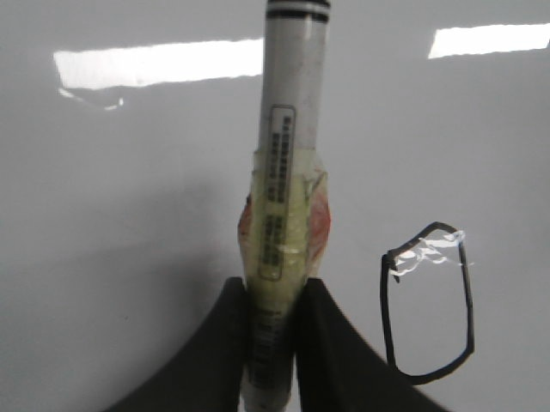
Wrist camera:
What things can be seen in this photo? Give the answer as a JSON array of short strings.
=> ["white marker-like tube with wrapping around it", "dark gripper fingers", "black loop-shaped outline", "grey shiny surface"]
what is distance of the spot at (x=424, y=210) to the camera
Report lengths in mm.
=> 214 millimeters
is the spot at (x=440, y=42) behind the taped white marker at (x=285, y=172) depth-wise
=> Yes
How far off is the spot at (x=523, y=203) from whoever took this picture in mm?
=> 244 millimeters
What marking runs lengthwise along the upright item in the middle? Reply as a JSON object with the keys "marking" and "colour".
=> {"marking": "narrow strip of small printed characters", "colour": "dark grey"}
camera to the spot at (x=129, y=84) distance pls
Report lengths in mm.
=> 159 millimeters
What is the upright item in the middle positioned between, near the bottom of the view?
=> two dark gripper fingers
